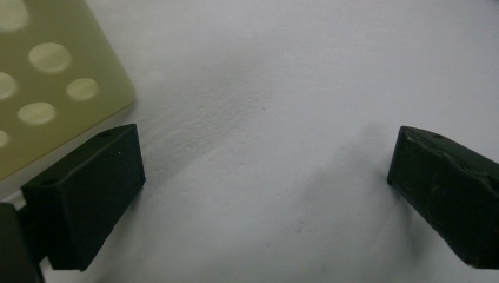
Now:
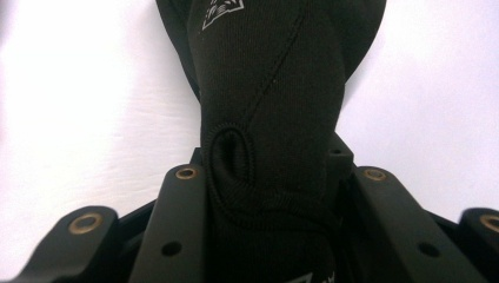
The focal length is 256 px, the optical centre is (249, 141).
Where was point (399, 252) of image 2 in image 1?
on the gripper
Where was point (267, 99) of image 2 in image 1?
out of view
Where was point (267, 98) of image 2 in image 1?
out of view
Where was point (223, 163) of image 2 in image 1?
out of view
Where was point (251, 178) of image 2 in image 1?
out of view
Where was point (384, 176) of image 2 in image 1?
on the gripper
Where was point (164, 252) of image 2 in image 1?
on the gripper
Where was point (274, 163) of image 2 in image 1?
out of view
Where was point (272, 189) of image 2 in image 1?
out of view
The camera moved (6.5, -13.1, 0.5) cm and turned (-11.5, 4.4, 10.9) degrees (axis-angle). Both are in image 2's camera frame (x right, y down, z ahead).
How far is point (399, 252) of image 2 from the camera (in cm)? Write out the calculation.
In image 1: it moves with the camera, so can't triangulate
Depth ~ 5.0 cm
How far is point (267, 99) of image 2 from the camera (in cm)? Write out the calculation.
In image 1: out of view, so can't triangulate
Depth ~ 7.4 cm
